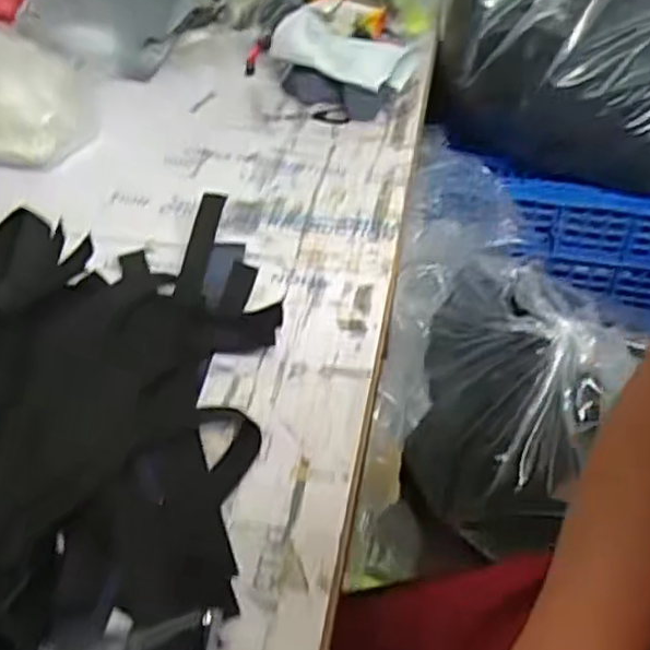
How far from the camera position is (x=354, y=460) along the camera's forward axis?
0.493 meters

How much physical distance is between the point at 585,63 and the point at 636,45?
7.8 cm

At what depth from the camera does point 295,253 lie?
644 millimetres

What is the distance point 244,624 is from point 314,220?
0.385m

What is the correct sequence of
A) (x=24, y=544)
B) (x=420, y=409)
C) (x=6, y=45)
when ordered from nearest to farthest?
(x=24, y=544) → (x=6, y=45) → (x=420, y=409)

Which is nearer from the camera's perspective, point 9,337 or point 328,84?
point 9,337

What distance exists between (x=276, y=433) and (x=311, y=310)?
0.128 meters

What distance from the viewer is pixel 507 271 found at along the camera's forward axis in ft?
3.186

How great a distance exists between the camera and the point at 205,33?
905mm

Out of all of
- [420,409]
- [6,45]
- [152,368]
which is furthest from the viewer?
[420,409]

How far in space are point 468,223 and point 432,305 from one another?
13.1cm

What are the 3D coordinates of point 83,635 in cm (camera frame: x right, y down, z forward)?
(-12.8, 16.5, 38.5)

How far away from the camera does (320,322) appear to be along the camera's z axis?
585 mm

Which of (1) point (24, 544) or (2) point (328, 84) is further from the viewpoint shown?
(2) point (328, 84)

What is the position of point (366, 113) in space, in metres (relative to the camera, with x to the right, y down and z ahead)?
(0.046, -0.238, 0.817)

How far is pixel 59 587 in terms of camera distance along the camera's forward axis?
402 millimetres

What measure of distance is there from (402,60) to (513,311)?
0.312 metres

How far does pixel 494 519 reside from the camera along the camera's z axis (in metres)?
0.882

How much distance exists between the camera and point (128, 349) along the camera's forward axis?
0.527 m

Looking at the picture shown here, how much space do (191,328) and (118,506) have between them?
150mm

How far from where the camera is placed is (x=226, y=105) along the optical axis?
0.829 m

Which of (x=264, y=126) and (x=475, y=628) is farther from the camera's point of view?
(x=264, y=126)

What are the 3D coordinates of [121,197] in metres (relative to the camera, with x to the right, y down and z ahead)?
(-0.206, -0.129, 0.726)
